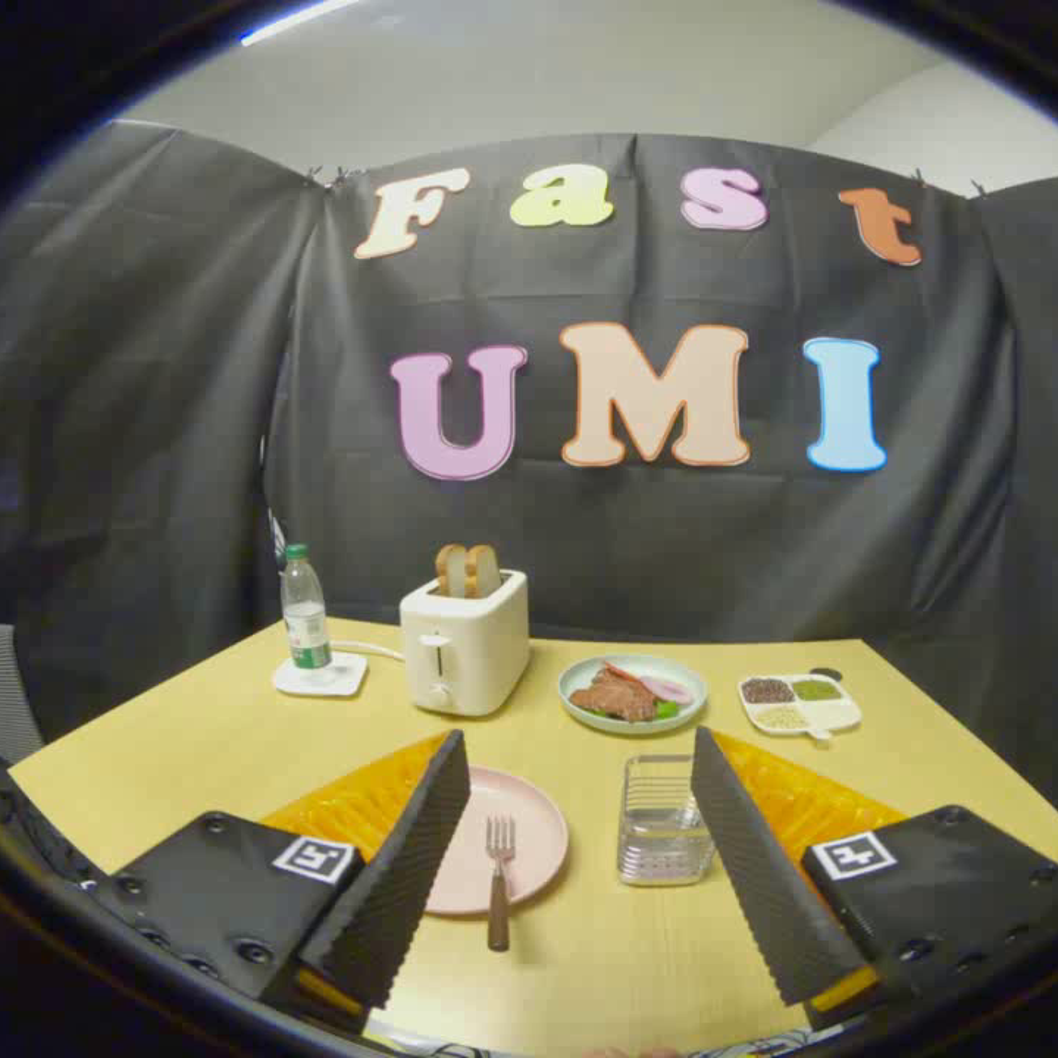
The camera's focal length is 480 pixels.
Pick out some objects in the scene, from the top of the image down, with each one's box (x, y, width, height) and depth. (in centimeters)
colorful letter sign: [560, 322, 189, 145]; 82.7 cm
colorful letter sign: [804, 338, 82, 134]; 81.3 cm
colorful letter sign: [389, 345, 139, 136]; 87.8 cm
plastic bottle: [281, 544, 50, 125]; 56.9 cm
bread slice: [466, 544, 35, 54]; 64.5 cm
bread slice: [435, 544, 34, 54]; 62.8 cm
white toaster: [400, 570, 129, 146]; 54.0 cm
plate of food: [557, 654, 150, 81]; 57.8 cm
plate of food: [738, 672, 125, 70]; 57.3 cm
white divided tray: [738, 673, 125, 69]; 53.8 cm
pink plate: [426, 767, 143, 148]; 29.3 cm

